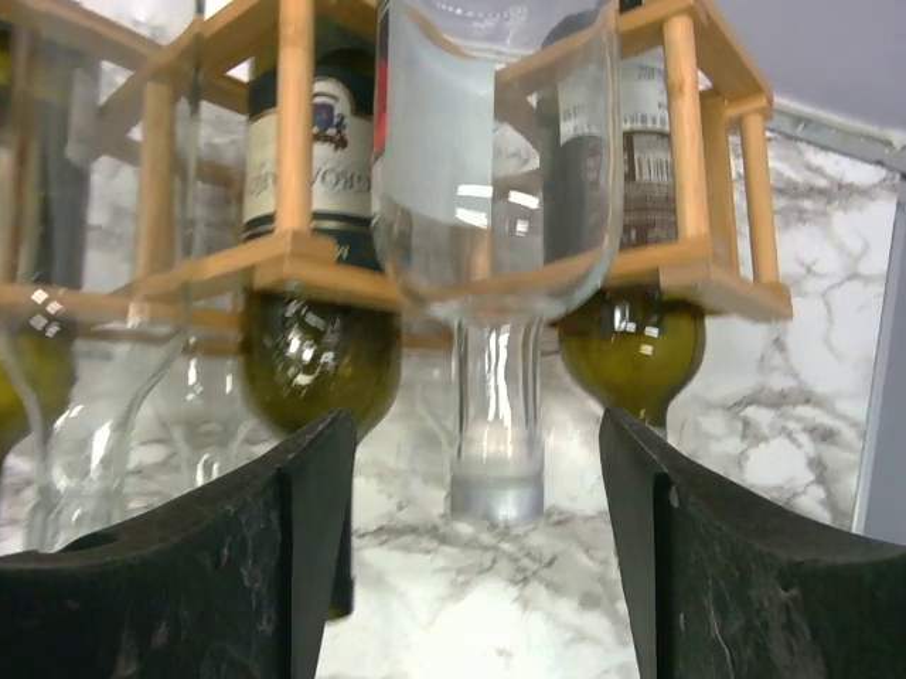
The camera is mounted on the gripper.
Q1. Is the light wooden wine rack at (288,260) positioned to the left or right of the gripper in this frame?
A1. left

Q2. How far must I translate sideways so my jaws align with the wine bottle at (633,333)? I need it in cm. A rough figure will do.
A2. 7 right

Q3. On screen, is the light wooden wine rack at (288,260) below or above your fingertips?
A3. above

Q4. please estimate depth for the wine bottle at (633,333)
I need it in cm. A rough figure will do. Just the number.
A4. 30

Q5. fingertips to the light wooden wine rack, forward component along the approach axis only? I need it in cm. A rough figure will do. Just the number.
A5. 7

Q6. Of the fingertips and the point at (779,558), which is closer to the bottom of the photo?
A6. the point at (779,558)

